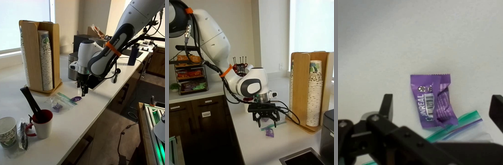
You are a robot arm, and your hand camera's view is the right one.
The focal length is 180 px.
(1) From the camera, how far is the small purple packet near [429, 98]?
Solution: 0.215 meters.
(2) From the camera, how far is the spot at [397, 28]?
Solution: 0.205 meters.
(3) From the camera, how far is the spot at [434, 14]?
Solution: 0.197 meters.
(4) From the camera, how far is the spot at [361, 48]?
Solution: 0.215 meters.
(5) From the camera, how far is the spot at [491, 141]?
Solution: 0.245 meters.
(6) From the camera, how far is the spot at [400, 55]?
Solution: 0.214 meters.
